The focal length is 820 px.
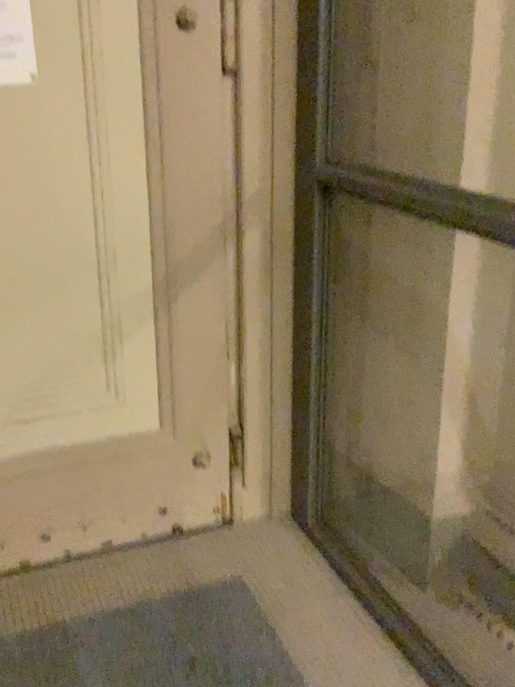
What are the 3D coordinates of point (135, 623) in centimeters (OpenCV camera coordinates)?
(-33, 75, 221)

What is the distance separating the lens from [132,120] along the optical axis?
2.15 m

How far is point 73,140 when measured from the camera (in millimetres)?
2109

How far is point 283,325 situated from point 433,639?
3.15ft

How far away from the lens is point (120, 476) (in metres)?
2.47

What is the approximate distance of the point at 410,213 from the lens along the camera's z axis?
1.80 m

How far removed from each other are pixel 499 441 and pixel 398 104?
0.94 m

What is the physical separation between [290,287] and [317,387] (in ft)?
1.23

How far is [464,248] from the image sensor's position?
209cm

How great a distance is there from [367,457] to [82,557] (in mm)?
925

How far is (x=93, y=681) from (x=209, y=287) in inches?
43.2

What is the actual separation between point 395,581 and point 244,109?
1.41 metres

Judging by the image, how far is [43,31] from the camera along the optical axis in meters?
2.00

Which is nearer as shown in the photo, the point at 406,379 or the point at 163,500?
the point at 406,379

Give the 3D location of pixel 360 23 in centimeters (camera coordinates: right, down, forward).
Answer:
(28, -87, 225)

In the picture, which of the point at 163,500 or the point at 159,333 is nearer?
the point at 159,333

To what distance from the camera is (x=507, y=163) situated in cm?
206

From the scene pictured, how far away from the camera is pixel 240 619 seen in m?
2.23

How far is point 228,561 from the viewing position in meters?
2.49

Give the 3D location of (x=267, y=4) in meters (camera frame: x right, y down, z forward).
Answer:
(0.03, -0.90, 2.17)
